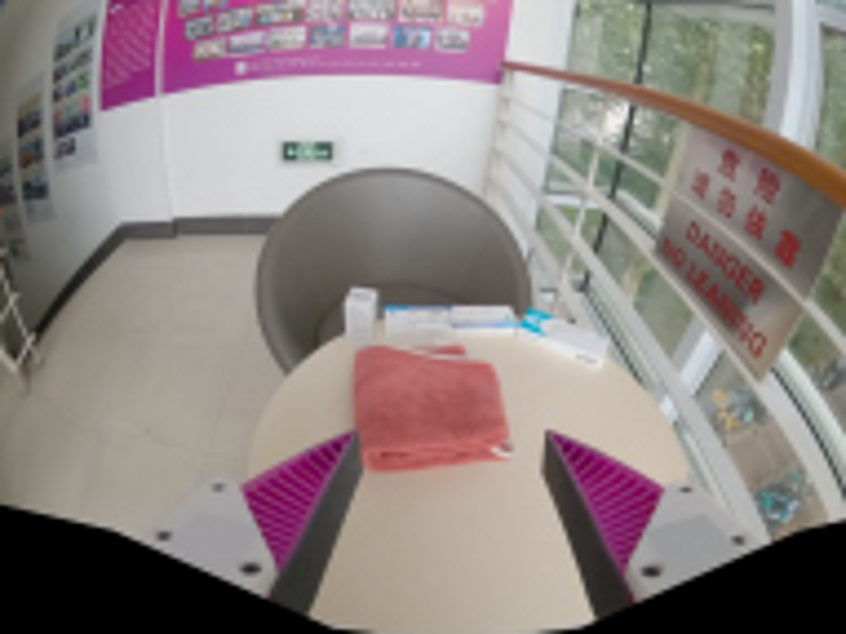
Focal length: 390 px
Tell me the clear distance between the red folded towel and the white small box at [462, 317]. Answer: 8.5 cm.
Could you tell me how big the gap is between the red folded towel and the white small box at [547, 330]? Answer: 13.7 cm.
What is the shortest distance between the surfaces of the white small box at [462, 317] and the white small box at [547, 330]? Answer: 1.4 cm.
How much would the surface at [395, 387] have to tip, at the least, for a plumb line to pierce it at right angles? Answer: 2 deg.
